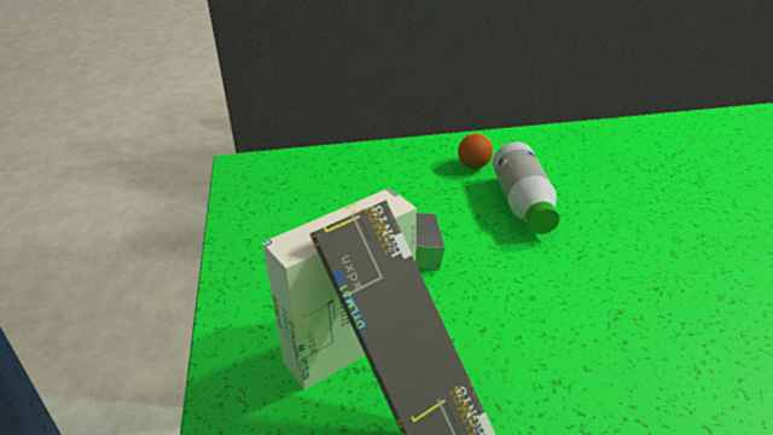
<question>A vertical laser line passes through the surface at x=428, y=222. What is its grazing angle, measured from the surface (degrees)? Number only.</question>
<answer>80</answer>
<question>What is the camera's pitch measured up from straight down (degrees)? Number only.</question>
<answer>53</answer>
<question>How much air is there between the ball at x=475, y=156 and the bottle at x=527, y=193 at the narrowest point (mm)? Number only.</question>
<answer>12</answer>
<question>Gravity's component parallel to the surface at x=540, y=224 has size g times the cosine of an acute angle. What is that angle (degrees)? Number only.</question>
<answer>0</answer>
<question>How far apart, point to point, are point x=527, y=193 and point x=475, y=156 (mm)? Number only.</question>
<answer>102</answer>
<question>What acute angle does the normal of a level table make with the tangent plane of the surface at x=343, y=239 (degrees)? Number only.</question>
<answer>44</answer>
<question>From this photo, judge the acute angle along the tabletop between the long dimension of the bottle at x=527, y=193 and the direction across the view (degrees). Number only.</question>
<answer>84</answer>
